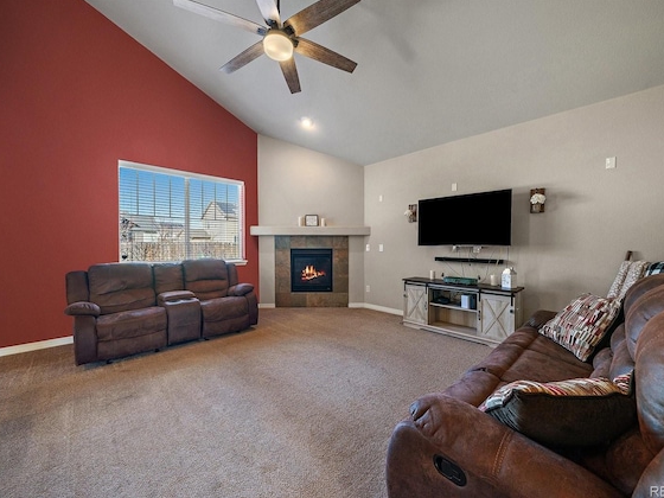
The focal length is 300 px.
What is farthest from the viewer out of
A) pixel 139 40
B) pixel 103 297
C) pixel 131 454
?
pixel 139 40

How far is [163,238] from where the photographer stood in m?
4.80

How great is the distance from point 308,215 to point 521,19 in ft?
13.6

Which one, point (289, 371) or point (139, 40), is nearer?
point (289, 371)

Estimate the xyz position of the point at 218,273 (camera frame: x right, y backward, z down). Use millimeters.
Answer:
(-1619, -4426, 349)

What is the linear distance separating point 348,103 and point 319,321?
3161 mm

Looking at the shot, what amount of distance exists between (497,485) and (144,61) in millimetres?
5809

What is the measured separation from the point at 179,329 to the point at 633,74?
5280mm

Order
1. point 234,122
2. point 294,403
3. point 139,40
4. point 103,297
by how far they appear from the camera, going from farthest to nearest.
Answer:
point 234,122, point 139,40, point 103,297, point 294,403

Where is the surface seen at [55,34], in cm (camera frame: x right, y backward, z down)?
(-328, -375, -255)

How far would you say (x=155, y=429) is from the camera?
2036mm

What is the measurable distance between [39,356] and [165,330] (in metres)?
1.30

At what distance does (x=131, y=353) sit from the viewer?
3.28 metres

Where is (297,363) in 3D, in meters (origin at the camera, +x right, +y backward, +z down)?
(-0.34, -3.05, 1.15)

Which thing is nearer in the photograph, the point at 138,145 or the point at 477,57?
the point at 477,57

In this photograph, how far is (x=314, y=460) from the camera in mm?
1695

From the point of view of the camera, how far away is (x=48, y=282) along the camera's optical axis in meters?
3.74

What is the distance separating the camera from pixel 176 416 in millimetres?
2180

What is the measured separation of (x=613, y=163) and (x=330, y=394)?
363cm

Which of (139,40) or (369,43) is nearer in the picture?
(369,43)

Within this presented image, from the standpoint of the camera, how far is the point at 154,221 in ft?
15.4

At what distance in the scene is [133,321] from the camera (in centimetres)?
327

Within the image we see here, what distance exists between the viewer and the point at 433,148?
4.53m
